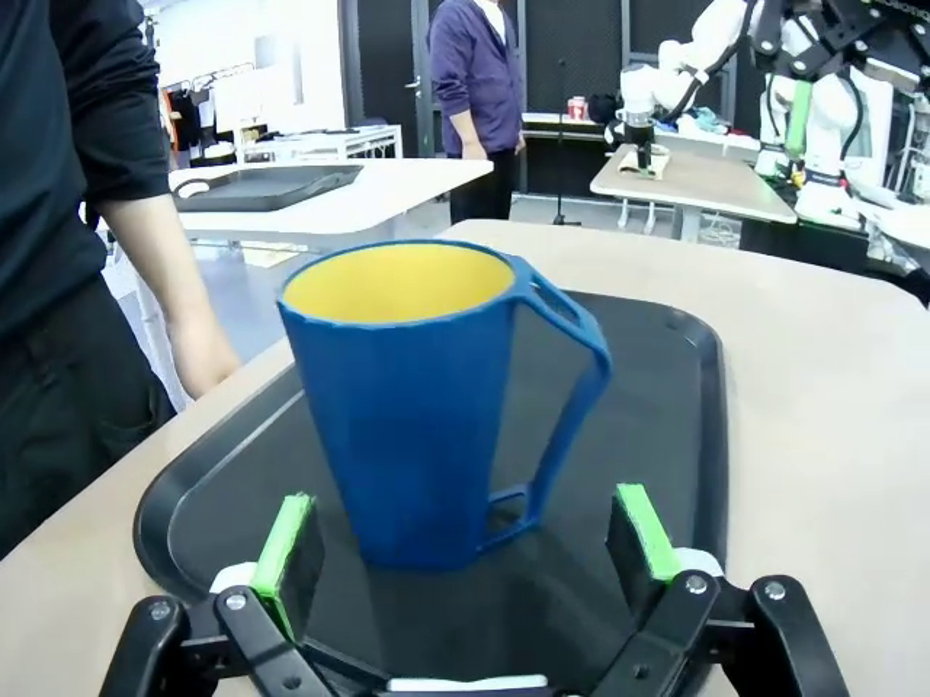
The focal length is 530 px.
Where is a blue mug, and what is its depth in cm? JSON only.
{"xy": [429, 408], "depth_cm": 15.4}
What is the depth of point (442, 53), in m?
1.564
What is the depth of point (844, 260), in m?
1.287
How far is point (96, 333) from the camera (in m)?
0.303
